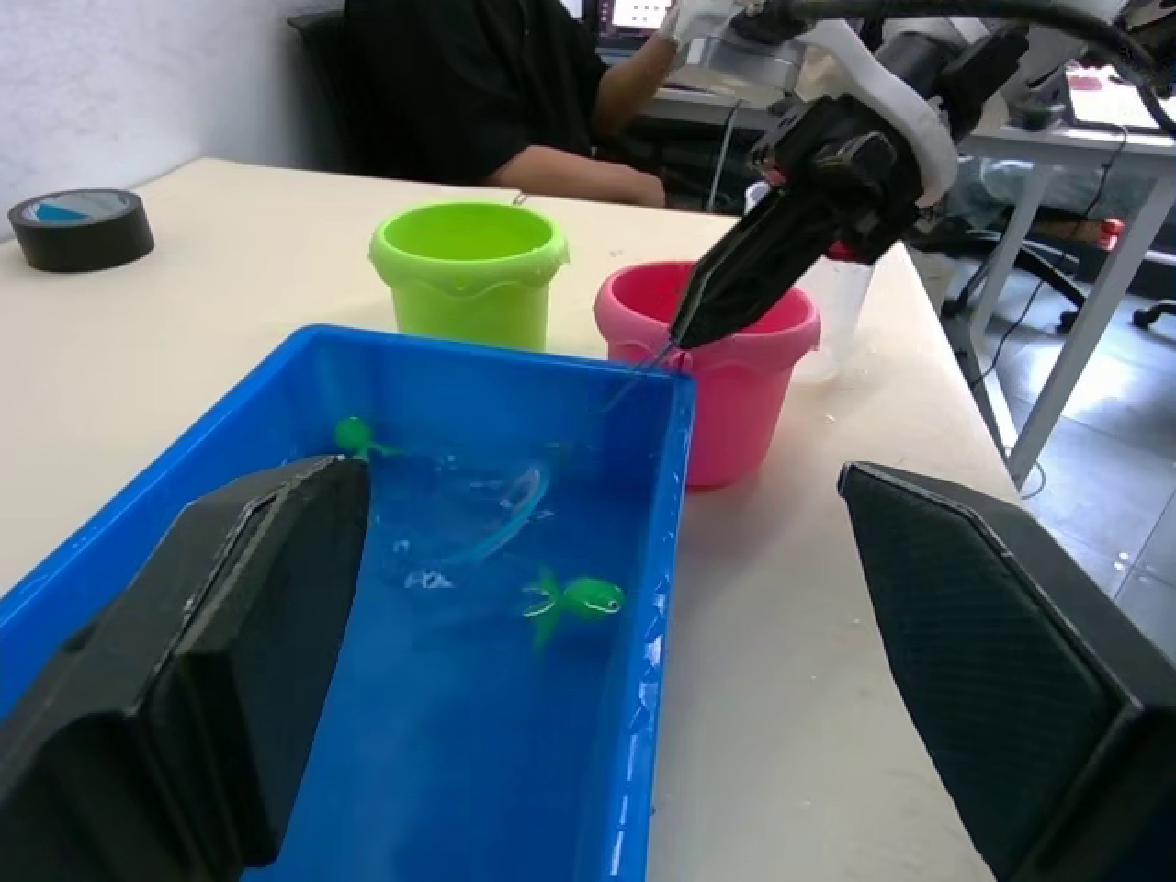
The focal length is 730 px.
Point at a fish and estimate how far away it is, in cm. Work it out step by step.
Pixel: (590, 598)
Edge pixels: (527, 616), (601, 581)
Apparent size = sqrt((601 - 527)^2 + (616 - 581)^2) = 82 px
True size: about 3.3 cm
Depth = focal length * true size / apparent size = 730 * 3.3 / 82 = 29.4 cm
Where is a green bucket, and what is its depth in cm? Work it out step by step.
Pixel: (467, 267)
Edge pixels: (372, 258), (549, 281)
Apparent size = sqrt((549 - 372)^2 + (281 - 258)^2) = 178 px
True size: about 9.5 cm
Depth = focal length * true size / apparent size = 730 * 9.5 / 178 = 39.0 cm
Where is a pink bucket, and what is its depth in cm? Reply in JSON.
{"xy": [741, 372], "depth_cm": 31.2}
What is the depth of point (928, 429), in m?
0.434
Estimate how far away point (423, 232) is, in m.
0.442
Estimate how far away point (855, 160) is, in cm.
23.0
